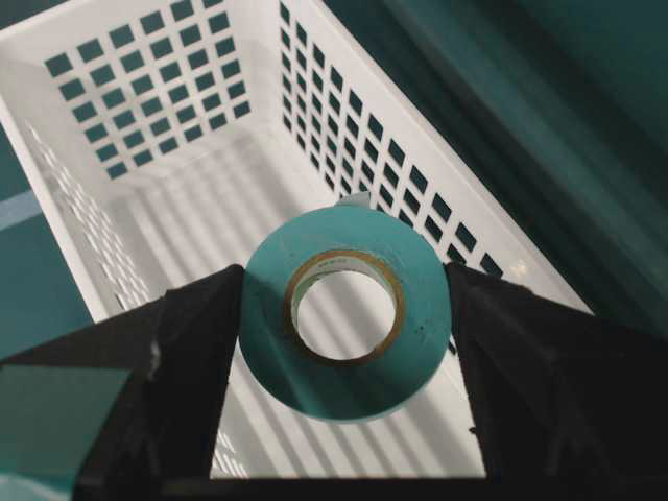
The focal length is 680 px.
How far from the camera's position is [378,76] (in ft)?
0.859

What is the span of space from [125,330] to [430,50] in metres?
0.346

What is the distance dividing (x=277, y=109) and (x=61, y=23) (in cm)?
12.8

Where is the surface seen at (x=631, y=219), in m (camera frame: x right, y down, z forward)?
(0.148, -0.020, 0.332)

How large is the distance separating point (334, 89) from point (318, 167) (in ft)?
0.273

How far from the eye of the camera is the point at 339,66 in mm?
286

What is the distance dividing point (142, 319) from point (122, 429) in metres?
0.030

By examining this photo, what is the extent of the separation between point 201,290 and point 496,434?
0.199ft

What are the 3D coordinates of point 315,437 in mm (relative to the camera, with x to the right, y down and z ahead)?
(-7, 85, 324)

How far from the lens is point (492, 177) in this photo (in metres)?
0.394

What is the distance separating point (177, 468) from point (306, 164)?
28.4 centimetres

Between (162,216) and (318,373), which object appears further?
(162,216)

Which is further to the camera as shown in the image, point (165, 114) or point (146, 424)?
point (165, 114)

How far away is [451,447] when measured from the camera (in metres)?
0.321

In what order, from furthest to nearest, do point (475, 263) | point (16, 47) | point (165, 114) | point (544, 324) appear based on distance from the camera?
point (165, 114)
point (16, 47)
point (475, 263)
point (544, 324)

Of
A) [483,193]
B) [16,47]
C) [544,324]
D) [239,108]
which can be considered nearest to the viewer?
[544,324]

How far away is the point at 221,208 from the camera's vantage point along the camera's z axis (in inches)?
15.06

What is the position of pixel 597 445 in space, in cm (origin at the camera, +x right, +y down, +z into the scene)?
(3.2, 2.2, 8.1)

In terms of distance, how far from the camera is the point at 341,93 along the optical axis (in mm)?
300

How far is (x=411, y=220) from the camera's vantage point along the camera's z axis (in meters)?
0.298

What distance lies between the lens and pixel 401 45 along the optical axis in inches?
16.79

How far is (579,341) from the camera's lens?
3.92 inches

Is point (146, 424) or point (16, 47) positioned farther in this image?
point (16, 47)
